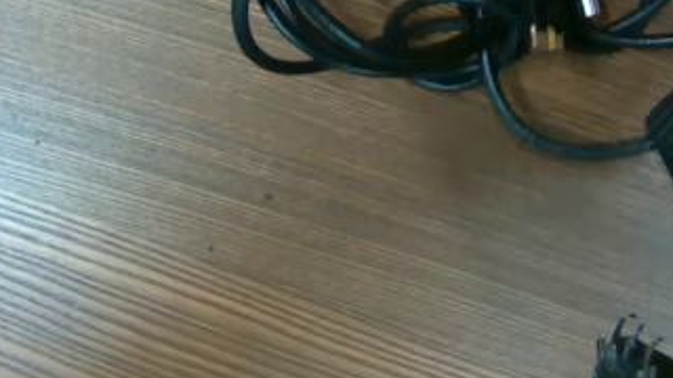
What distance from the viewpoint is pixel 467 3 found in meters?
0.252

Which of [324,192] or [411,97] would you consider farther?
[324,192]

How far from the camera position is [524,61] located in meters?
0.279

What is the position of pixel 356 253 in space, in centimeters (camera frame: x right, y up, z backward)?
(0.8, -2.9, -32.0)

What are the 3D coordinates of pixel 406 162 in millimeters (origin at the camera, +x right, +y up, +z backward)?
(30, 12, -300)

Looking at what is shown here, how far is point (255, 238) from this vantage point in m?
0.319

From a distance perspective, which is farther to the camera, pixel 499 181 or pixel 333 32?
pixel 499 181

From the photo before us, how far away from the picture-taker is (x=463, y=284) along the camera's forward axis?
326mm

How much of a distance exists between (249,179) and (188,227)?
0.129 feet

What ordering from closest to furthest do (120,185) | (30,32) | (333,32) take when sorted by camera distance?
(333,32), (30,32), (120,185)

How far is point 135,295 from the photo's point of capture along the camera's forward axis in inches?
13.18

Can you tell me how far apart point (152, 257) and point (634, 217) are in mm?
218

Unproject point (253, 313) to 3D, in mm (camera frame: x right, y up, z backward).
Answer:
(-41, -60, -337)

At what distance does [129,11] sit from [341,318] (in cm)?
17.3

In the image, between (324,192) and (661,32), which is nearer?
(661,32)

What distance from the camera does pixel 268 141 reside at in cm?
29.7

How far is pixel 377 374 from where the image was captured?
0.350 metres

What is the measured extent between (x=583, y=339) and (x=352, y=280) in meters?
0.112

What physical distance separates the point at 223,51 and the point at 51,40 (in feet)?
0.247

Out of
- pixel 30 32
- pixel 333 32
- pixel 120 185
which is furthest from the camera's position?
pixel 120 185

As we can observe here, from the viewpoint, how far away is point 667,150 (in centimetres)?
22.9

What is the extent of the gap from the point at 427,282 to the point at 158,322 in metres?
0.134

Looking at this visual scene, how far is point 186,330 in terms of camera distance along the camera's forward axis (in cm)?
34.3
